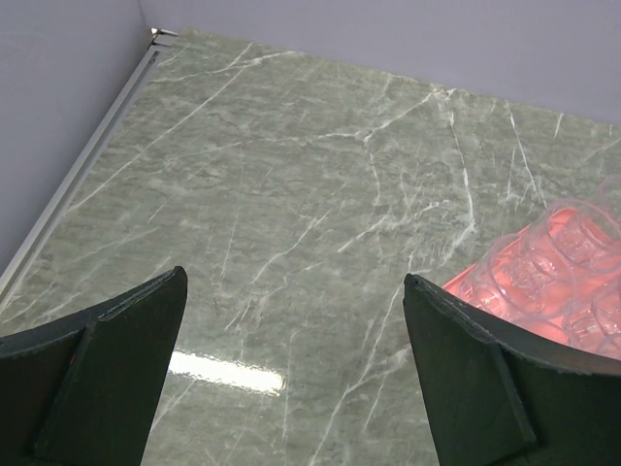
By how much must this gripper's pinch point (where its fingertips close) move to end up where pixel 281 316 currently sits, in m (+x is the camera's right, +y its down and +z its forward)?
(-0.022, 0.065, 0.241)

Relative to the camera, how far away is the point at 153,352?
0.395 ft

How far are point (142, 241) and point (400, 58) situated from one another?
18.14 inches

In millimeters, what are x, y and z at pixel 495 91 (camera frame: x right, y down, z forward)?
(296, -228, 599)

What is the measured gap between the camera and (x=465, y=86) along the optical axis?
602 mm

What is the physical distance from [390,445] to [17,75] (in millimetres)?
516

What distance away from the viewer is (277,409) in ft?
1.14

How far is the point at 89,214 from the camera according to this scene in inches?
16.67

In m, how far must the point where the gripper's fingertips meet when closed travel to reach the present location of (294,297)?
0.26

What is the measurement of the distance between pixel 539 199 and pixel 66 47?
0.62 meters

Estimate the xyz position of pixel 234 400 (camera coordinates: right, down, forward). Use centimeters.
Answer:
(-6.9, 15.1, 34.7)

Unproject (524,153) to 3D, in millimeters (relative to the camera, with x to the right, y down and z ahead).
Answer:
(313, -118, 547)

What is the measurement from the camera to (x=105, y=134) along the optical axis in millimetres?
499

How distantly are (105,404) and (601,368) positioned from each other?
4.10 inches

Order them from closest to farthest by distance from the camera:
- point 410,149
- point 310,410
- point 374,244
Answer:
point 310,410 → point 374,244 → point 410,149

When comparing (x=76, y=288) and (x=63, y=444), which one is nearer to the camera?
(x=63, y=444)

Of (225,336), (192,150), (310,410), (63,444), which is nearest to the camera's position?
(63,444)

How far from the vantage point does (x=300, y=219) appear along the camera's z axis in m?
0.45

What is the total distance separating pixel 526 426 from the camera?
65mm

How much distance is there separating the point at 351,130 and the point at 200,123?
0.21 m

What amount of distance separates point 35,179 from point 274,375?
351 mm

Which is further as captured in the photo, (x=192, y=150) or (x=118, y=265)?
(x=192, y=150)

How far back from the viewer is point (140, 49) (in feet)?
1.94

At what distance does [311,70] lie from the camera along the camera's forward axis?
1.918ft

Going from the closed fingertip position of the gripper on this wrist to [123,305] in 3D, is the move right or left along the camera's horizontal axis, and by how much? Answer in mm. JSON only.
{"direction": "left", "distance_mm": 46}

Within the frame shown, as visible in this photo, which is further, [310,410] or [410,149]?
[410,149]

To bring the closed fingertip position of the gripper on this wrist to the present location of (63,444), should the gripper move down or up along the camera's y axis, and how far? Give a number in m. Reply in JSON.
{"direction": "down", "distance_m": 0.026}
